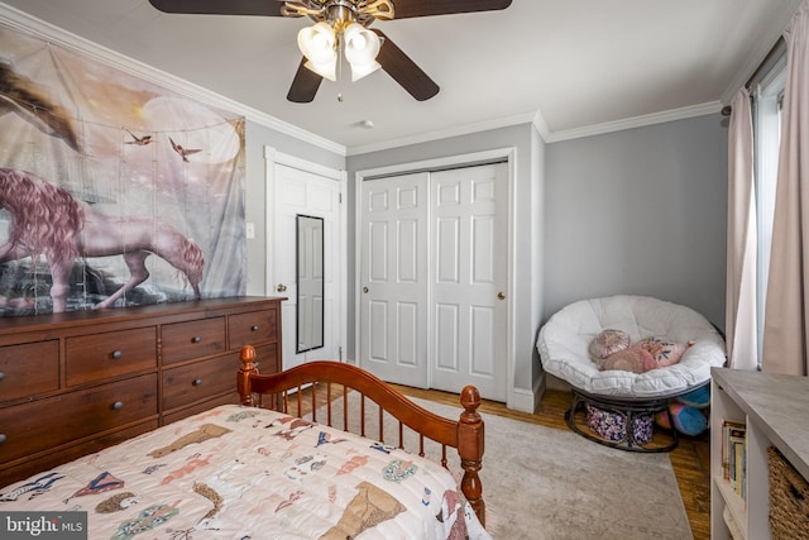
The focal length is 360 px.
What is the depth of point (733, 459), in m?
1.318
